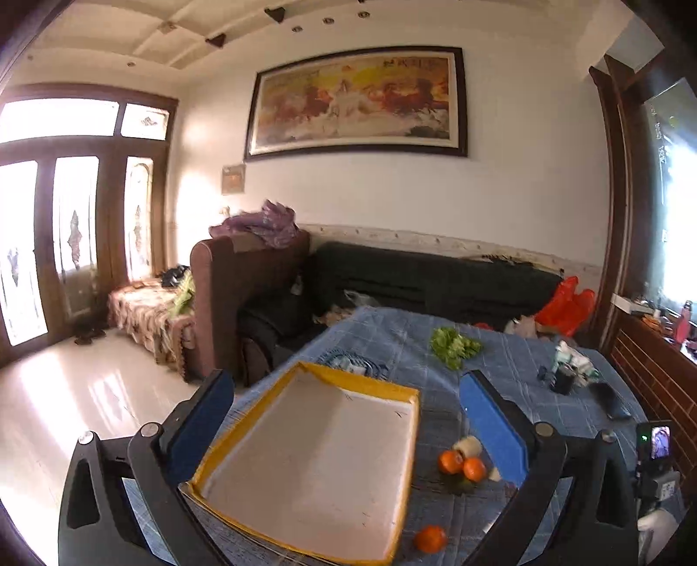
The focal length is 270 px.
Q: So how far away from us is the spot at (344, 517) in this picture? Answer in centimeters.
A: ~22.8 cm
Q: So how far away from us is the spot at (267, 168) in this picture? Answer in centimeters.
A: ~212.8 cm
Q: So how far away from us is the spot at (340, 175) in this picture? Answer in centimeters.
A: ~192.4 cm
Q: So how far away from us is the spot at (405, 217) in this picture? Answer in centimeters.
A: ~183.4 cm
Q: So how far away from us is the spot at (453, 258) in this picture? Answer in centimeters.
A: ~170.5 cm
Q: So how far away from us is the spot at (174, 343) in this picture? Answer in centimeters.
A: ~143.5 cm
